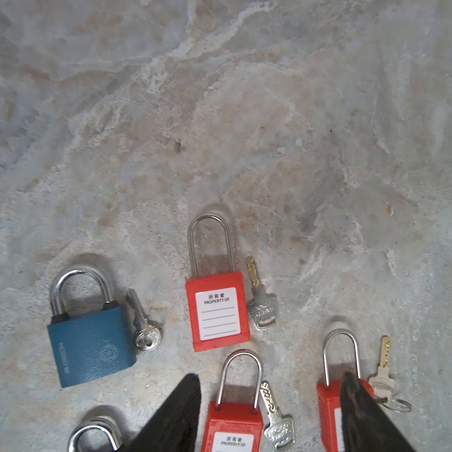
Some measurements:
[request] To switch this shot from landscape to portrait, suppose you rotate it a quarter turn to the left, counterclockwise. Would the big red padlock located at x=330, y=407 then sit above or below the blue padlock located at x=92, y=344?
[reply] above
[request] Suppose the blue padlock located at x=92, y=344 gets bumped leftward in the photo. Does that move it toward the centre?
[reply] no
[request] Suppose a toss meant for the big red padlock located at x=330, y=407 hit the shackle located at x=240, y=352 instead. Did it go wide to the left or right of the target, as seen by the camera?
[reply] left
